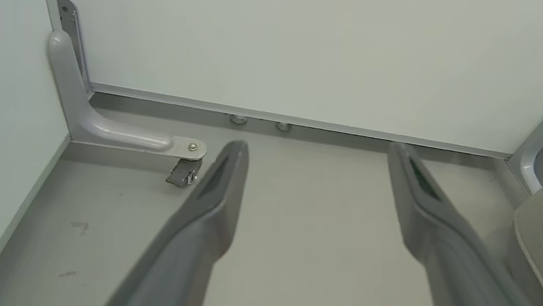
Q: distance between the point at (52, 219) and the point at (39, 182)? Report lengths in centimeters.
approximately 8.5 centimetres
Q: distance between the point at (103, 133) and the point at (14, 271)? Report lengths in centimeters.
approximately 21.8 centimetres
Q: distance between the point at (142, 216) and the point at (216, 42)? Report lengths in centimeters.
approximately 30.9 centimetres
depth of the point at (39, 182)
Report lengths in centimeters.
approximately 50.4 centimetres
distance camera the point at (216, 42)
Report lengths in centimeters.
approximately 59.3 centimetres
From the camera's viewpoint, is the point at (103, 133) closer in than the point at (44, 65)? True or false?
false
